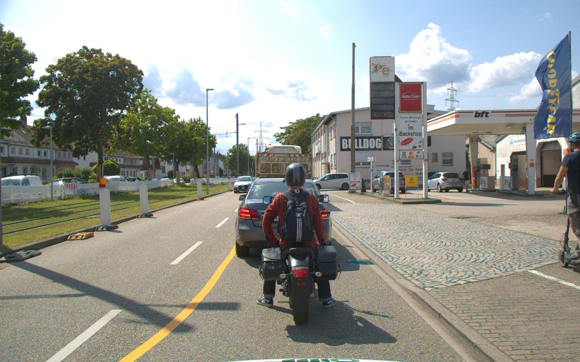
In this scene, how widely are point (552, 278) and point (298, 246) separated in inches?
157

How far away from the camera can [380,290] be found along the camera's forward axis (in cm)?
666

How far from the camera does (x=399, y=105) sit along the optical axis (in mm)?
26275

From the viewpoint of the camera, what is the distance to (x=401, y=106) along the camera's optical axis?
2623 centimetres

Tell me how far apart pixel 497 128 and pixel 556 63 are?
16925 millimetres

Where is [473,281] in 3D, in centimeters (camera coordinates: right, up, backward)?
(249, -137, -678)

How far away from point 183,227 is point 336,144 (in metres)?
36.7

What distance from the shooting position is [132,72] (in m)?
40.9

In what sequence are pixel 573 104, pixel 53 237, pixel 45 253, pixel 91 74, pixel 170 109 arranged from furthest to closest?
pixel 170 109 → pixel 91 74 → pixel 573 104 → pixel 53 237 → pixel 45 253

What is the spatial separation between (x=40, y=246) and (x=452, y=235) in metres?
9.51

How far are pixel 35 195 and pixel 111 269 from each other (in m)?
24.8

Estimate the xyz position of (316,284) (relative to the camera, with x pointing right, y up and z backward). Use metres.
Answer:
(0.22, -1.02, -4.87)

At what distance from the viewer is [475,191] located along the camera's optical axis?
112 feet

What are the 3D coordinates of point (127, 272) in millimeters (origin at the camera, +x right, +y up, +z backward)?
(-2693, -1446, -7842)

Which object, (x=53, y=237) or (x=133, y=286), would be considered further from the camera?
(x=53, y=237)

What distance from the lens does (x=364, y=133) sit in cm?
5053

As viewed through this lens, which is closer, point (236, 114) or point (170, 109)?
point (170, 109)

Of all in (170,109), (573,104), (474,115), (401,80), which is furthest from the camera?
(170,109)

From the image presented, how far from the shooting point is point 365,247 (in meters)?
10.5

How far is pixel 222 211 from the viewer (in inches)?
804

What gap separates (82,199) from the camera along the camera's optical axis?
34.2 m

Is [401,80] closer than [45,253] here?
No

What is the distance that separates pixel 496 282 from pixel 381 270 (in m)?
1.97
